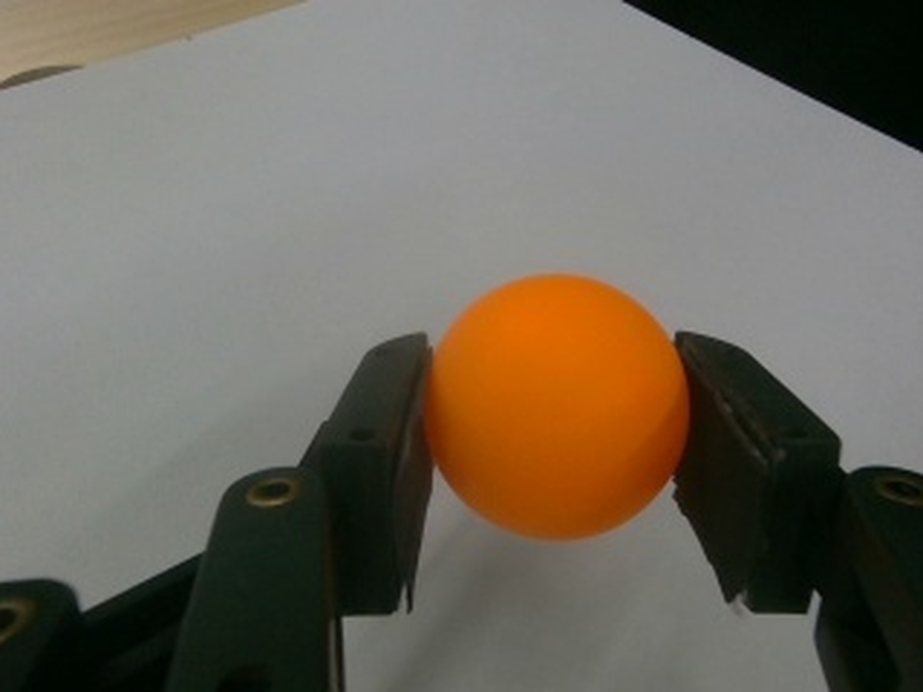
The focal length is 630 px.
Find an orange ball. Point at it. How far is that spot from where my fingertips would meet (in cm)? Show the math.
Where the fingertips would meet: at (544, 388), depth ≈ 11.4 cm
Orange ball: at (555, 416), depth ≈ 7.0 cm
Forward = object depth - fingertip depth = 7.0 - 11.4 = -4.4 cm
Right of the fingertips ≈ -0.2 cm
Down from the fingertips ≈ 0.0 cm
Distance = √(forward² + right² + down²) = √((-4.4)² + (-0.2)² + 0.0²) = 4.4 cm
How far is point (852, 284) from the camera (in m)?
0.22
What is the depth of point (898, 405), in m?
0.19
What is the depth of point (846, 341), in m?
0.20
